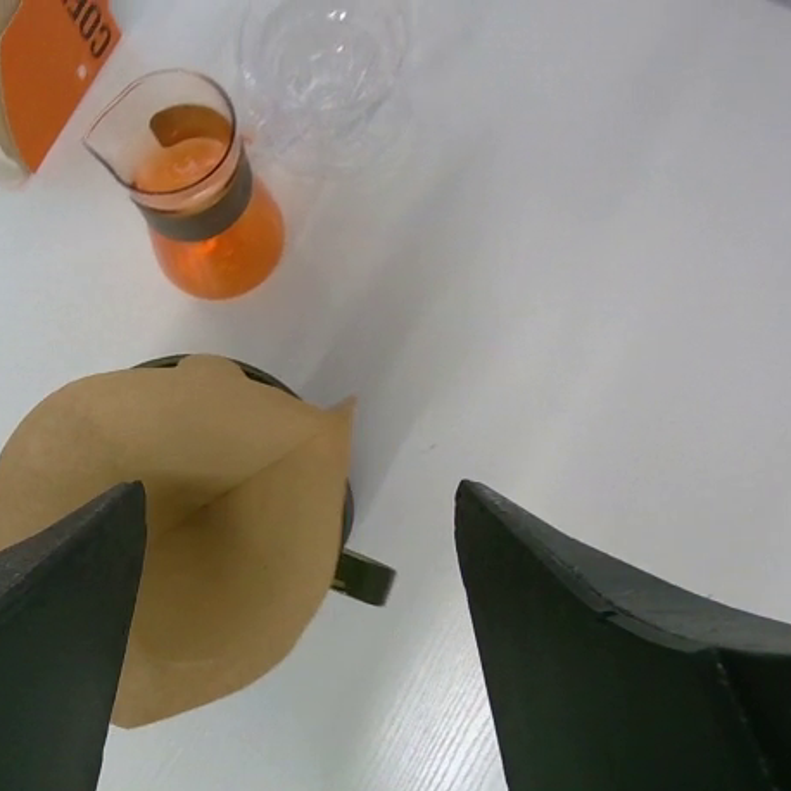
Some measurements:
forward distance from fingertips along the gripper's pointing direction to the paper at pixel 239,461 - 3.2 centimetres.
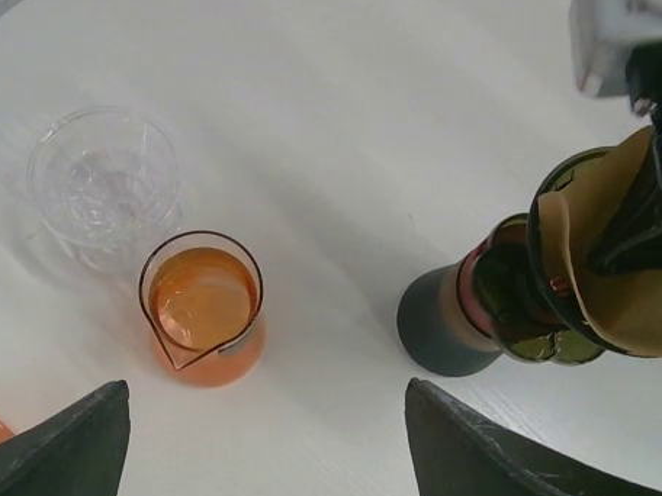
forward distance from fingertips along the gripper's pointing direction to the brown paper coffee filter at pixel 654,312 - 9.6 centimetres.
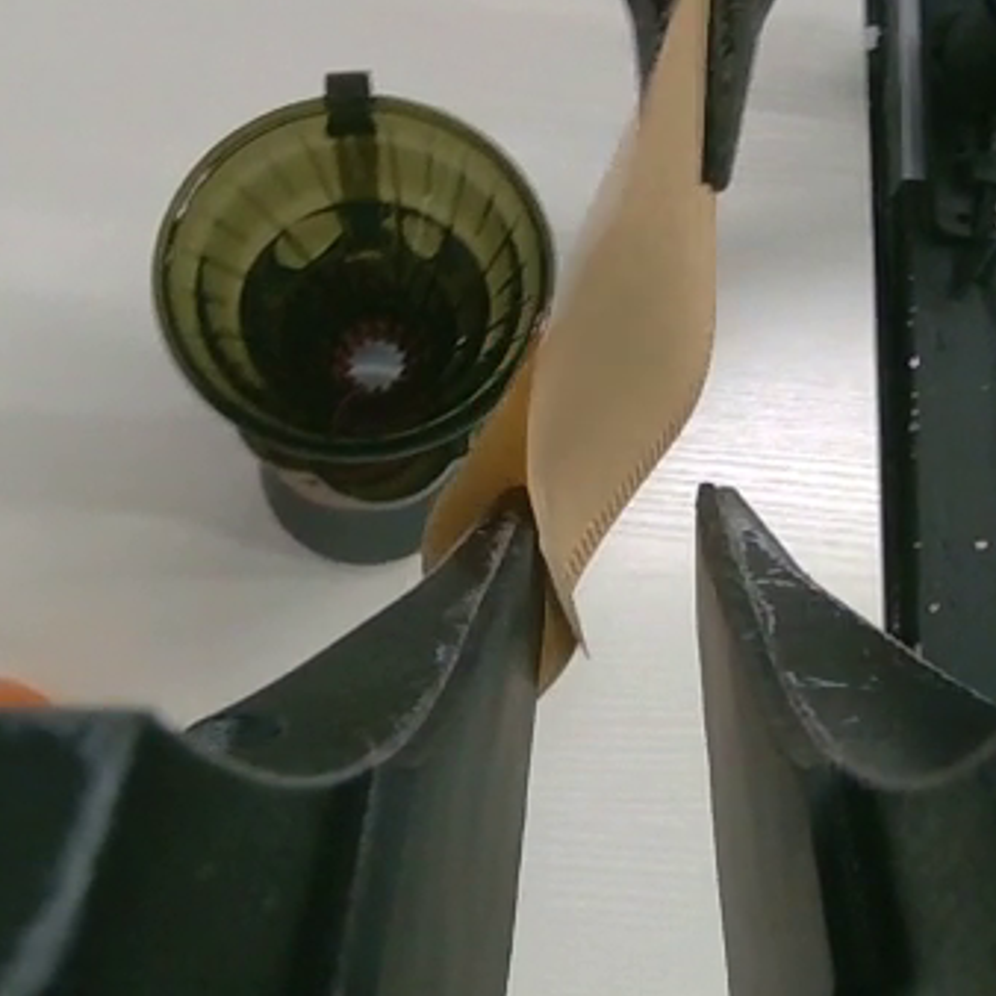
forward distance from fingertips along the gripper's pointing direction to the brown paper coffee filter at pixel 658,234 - 2.5 centimetres.
